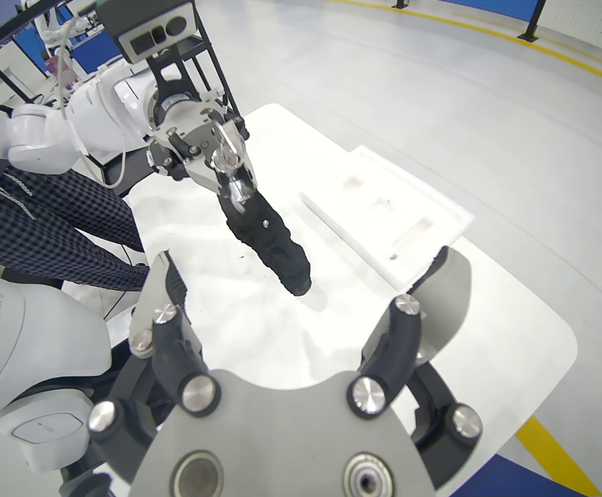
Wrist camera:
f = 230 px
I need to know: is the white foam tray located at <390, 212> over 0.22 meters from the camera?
yes

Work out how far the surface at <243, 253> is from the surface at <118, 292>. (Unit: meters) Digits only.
1.212

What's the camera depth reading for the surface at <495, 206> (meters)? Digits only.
1.085

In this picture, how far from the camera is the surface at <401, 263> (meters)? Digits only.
0.404

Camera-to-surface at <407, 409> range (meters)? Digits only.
0.330

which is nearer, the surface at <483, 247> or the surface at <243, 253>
surface at <243, 253>

